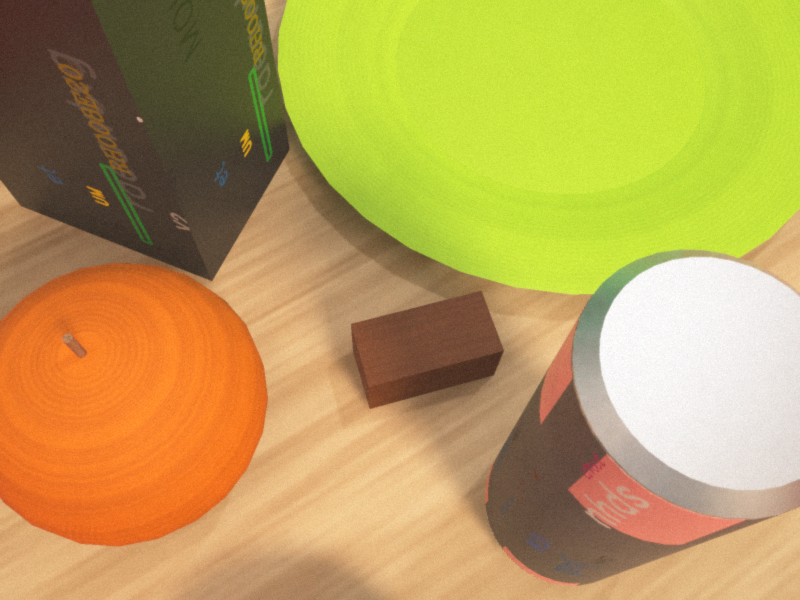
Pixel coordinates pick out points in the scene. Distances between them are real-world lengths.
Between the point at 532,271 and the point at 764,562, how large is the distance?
0.411 feet

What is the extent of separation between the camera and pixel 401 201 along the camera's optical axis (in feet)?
0.962

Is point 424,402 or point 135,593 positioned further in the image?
point 424,402

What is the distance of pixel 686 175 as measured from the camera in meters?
0.310

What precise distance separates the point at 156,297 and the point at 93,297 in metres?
0.016

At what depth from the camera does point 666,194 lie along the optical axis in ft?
0.998

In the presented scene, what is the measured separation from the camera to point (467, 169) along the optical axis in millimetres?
311

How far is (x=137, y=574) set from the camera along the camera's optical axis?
24.4 centimetres

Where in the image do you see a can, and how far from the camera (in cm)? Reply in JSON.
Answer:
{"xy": [655, 421], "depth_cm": 13.2}

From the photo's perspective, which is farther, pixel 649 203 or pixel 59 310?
pixel 649 203

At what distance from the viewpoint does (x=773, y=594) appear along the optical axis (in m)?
0.247

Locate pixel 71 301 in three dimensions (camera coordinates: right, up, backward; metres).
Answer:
(-0.089, 0.000, -0.203)

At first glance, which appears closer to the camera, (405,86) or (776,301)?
(776,301)

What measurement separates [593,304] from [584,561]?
8.5cm

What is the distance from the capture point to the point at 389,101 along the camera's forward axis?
1.061 ft

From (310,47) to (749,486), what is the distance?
26.2cm

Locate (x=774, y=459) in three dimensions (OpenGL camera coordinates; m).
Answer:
(0.064, -0.027, -0.130)

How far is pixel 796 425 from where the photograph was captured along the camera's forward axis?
0.434ft
